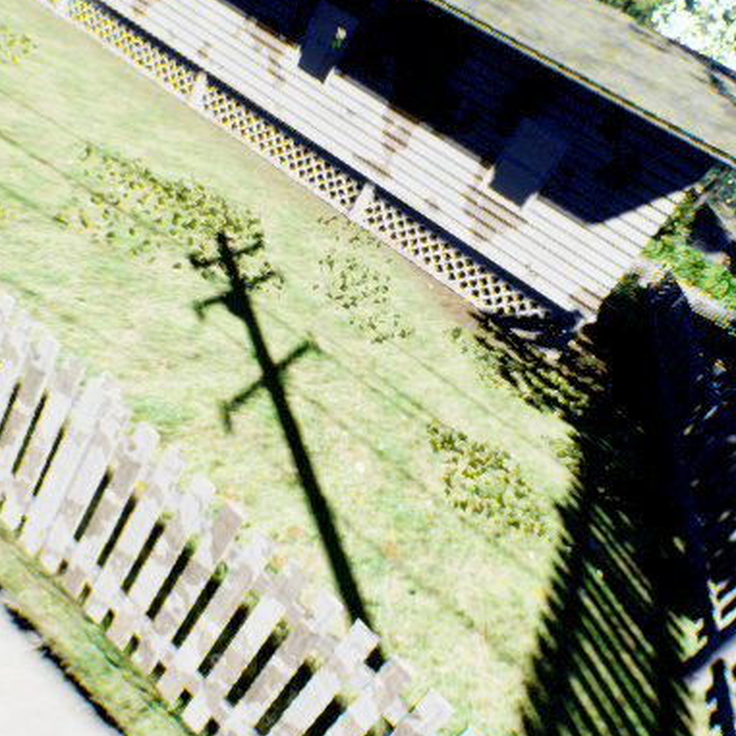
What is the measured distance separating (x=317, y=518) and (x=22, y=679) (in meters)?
2.51

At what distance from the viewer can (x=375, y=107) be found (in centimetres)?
1234

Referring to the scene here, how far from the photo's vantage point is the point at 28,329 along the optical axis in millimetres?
3203

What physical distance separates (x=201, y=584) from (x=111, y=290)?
4055mm

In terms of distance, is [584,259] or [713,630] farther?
[584,259]

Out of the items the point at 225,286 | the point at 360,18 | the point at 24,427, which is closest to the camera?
the point at 24,427

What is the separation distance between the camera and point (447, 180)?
12.2 metres

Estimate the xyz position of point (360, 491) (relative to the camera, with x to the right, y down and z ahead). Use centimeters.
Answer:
(-9, 109, 583)

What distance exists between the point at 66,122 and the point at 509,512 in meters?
8.67

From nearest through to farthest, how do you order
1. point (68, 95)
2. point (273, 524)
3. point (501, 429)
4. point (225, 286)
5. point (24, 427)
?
1. point (24, 427)
2. point (273, 524)
3. point (225, 286)
4. point (501, 429)
5. point (68, 95)

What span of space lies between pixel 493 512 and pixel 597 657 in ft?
4.94

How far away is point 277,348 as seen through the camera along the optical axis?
23.3ft

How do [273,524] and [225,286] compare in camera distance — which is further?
[225,286]

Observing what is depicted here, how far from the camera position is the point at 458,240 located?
1249cm

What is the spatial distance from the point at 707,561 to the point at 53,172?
924cm

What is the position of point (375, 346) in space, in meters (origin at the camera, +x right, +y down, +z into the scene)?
(0.09, -0.33, 8.58)

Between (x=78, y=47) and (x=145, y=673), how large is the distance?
14643 millimetres

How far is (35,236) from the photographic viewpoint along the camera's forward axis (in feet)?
20.5

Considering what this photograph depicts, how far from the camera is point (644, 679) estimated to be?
5.92 m

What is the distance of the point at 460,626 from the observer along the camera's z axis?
16.9ft

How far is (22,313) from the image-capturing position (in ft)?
10.5

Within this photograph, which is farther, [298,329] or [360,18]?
[360,18]

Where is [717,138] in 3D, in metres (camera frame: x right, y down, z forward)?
(5.50, -3.67, 9.70)
